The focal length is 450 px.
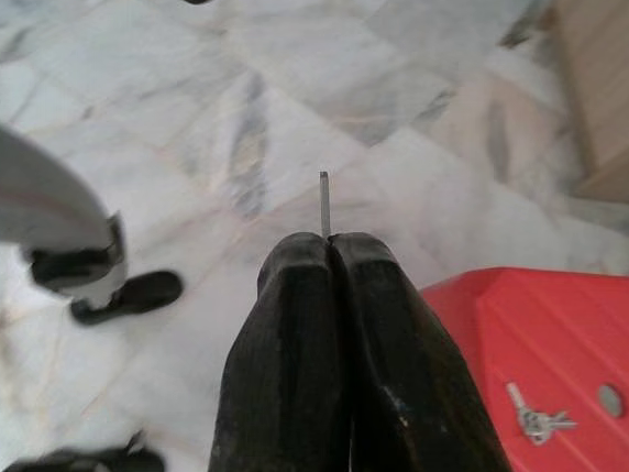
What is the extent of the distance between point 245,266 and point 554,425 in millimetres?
584

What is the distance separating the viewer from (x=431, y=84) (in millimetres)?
1100

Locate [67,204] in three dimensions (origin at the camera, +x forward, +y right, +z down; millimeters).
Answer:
(383, -212, -27)

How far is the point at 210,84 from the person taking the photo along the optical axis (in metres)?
1.002

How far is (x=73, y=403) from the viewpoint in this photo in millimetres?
700

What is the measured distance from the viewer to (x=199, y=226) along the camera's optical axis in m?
0.867

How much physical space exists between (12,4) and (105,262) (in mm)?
858

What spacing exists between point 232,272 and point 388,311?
0.795 meters

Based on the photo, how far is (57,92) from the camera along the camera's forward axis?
0.930 meters

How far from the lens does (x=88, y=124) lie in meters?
0.914

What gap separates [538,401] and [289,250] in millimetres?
406

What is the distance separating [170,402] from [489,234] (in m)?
0.711

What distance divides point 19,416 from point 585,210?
1182mm

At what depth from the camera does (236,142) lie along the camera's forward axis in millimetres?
955

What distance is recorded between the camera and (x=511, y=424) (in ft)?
1.264

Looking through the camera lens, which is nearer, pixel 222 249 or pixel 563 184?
pixel 222 249

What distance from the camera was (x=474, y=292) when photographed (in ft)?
1.426

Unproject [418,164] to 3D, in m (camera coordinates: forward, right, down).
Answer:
(1.001, 0.233, -0.160)

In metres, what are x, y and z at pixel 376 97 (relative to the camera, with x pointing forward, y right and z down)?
(1.059, 0.147, -0.329)

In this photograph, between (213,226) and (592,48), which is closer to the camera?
(213,226)

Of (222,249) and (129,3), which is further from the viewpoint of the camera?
(129,3)
